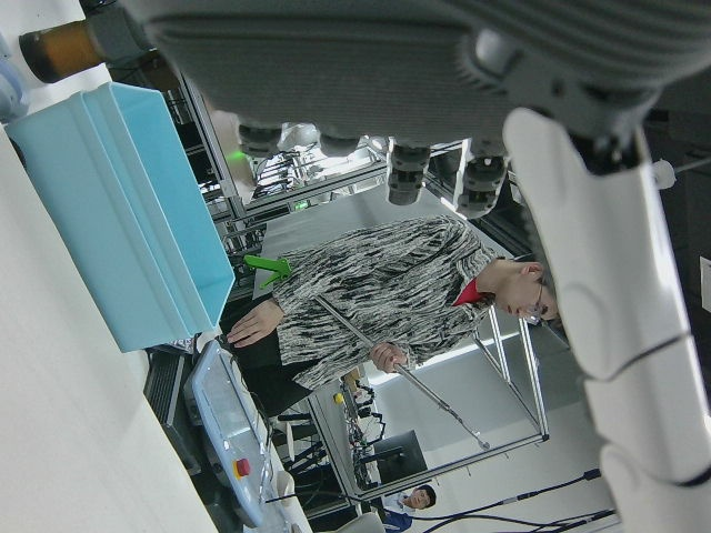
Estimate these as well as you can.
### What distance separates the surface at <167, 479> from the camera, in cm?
67.7 centimeters

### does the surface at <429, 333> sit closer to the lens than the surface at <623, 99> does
No

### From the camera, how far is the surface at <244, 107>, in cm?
9.2 centimeters

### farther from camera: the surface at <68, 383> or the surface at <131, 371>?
The surface at <131, 371>

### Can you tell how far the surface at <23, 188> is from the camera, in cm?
56.8 centimeters

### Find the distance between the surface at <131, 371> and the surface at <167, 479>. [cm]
15.0 centimeters

